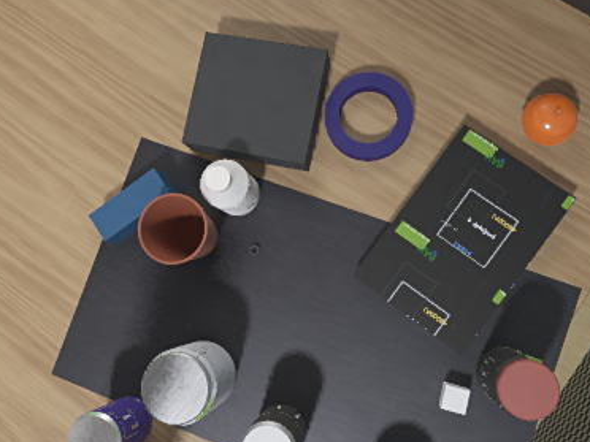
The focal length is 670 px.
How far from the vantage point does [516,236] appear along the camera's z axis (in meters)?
0.84

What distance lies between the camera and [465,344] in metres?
0.83

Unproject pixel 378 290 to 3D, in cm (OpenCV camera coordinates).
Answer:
(10.4, 8.7, 85.0)

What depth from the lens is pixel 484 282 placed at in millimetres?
837

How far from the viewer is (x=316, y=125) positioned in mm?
890

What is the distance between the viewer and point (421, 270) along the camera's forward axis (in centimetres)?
84.6

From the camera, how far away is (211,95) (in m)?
0.87

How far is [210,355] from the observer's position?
805mm

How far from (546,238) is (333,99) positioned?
0.32 m

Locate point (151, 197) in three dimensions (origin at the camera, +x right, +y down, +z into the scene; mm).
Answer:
(-188, -31, 873)

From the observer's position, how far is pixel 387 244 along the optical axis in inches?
33.63

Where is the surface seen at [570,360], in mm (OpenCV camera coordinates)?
(701, 355, 1747)

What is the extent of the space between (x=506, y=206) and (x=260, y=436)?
406 millimetres

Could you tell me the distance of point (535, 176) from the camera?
0.84m

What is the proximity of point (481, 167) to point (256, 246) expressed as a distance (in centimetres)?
30.6
